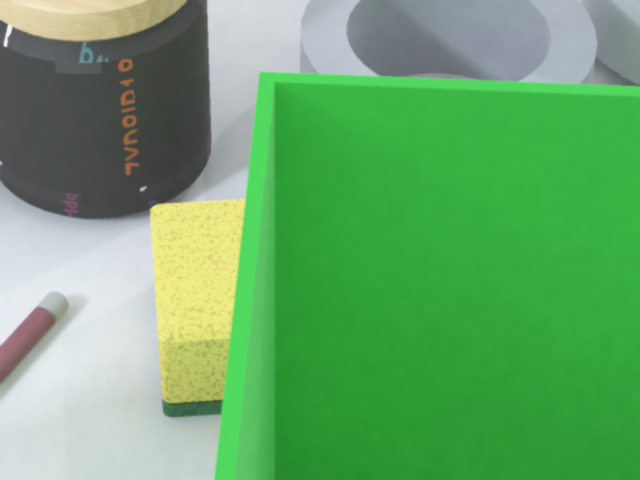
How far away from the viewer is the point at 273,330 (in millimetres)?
513

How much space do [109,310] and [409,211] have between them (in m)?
0.185

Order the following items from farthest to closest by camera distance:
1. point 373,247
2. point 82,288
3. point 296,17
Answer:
point 296,17 > point 82,288 > point 373,247

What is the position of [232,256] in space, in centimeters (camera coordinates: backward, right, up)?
(-60.8, -2.9, -0.5)

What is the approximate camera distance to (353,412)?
1.780 feet

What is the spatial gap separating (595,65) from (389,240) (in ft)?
0.924

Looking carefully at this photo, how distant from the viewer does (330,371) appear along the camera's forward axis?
0.531m

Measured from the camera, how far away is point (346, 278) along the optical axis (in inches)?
19.92

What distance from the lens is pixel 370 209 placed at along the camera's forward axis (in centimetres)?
48.9

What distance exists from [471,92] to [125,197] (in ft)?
0.758

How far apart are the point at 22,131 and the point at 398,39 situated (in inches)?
6.42

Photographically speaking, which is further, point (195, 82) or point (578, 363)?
point (195, 82)

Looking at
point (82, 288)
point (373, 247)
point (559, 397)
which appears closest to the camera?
point (373, 247)

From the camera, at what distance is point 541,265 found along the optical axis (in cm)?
50.0

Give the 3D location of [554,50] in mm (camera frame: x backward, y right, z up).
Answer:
(-678, 86, 70)

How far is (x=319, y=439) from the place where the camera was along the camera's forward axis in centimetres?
55.1

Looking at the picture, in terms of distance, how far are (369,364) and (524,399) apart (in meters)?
0.047

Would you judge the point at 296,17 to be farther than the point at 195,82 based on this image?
Yes

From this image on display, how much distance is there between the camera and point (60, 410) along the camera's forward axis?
60.7cm

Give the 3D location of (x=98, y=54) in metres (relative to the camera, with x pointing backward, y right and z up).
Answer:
(-0.622, -0.075, 0.063)

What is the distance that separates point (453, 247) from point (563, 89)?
0.192ft

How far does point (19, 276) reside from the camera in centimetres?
65.4

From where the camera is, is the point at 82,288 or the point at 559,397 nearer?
the point at 559,397
